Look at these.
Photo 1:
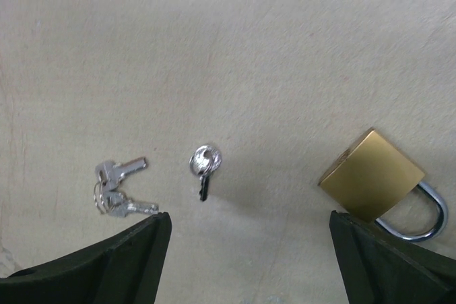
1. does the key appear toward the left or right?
left
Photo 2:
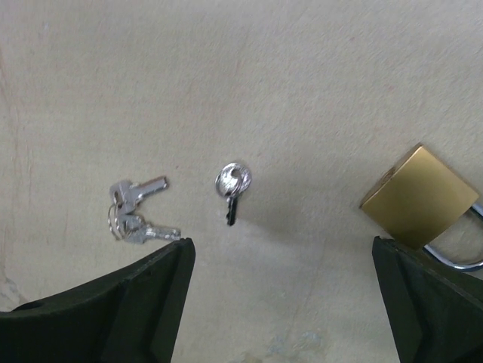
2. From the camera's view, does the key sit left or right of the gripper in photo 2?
left
